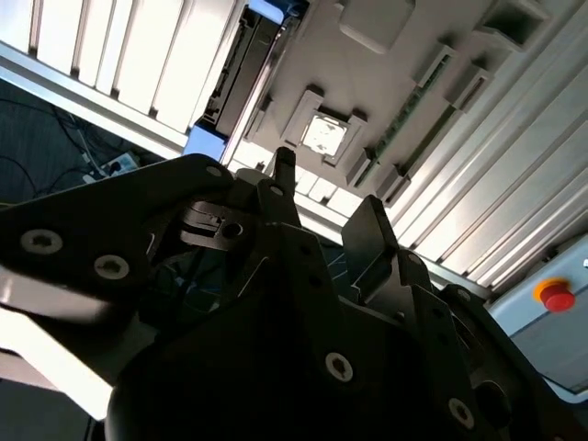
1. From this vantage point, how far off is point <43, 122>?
It's roughly 127.5 cm from the lens.
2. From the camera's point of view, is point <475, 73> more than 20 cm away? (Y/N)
Y
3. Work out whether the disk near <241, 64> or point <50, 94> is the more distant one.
Point <50, 94> sits farther back.
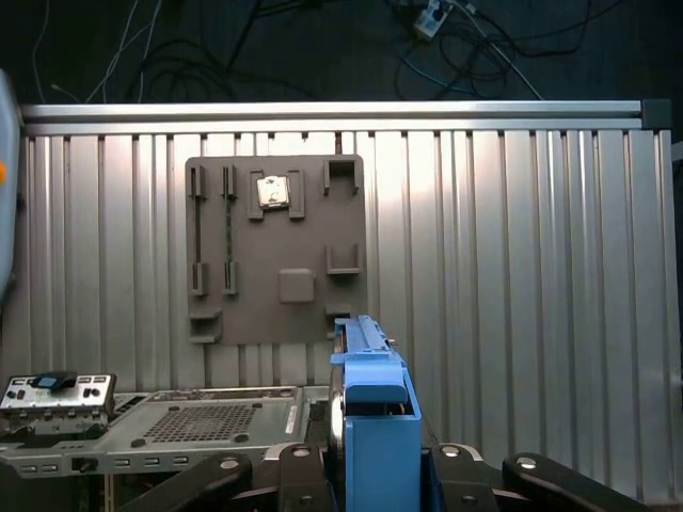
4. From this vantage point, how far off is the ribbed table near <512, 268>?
It's roughly 51.2 cm from the lens.
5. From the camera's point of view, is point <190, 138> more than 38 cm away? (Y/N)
Y
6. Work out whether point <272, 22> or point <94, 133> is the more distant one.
Point <272, 22> sits farther back.
